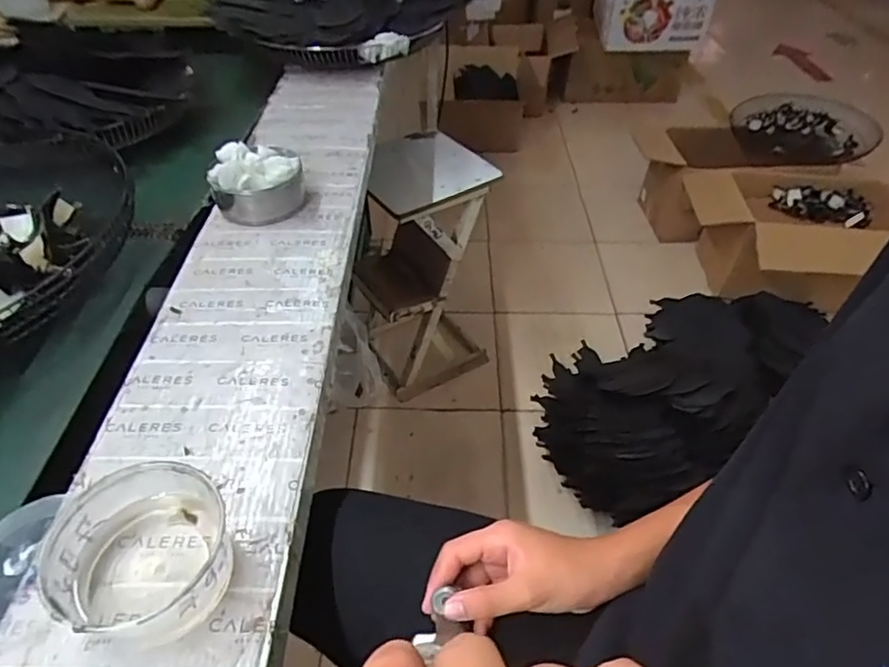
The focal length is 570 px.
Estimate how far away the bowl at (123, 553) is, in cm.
41.2
